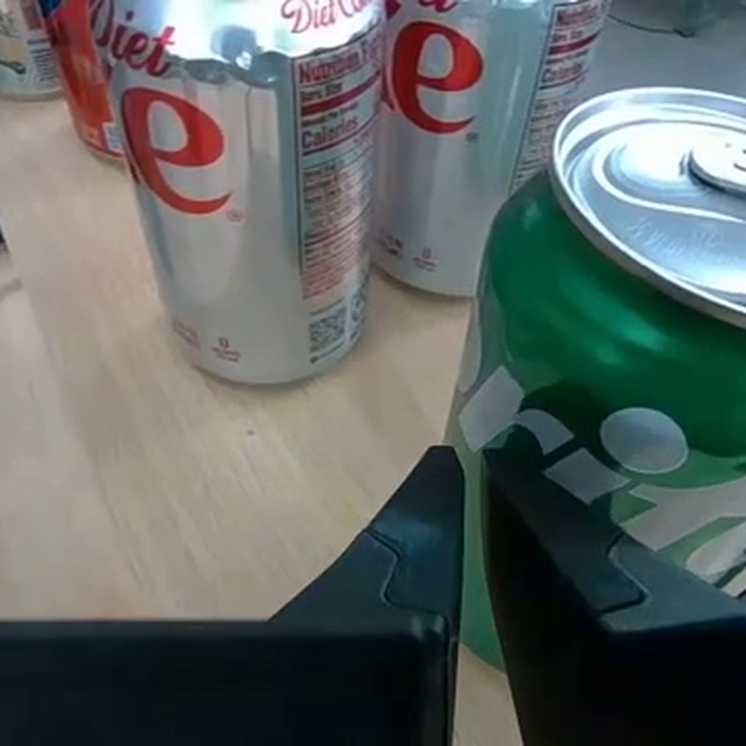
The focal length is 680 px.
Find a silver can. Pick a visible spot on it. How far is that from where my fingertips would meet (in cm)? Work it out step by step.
Where the fingertips would meet: at (487, 479), depth ≈ 10.9 cm
Silver can: at (247, 83), depth ≈ 13.7 cm
Forward = object depth - fingertip depth = 13.7 - 10.9 = 2.8 cm
Right of the fingertips ≈ -4.6 cm
Down from the fingertips ≈ -7.6 cm
Distance = sqrt(forward^2 + right^2 + down^2) = sqrt(2.8^2 + (-4.6)^2 + (-7.6)^2) = 9.3 cm
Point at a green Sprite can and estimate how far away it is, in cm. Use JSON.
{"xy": [726, 278], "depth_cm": 8.1}
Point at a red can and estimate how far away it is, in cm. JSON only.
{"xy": [85, 112], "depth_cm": 26.1}
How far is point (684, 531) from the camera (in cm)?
10.1
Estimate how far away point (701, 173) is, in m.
0.093
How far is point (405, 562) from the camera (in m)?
0.068
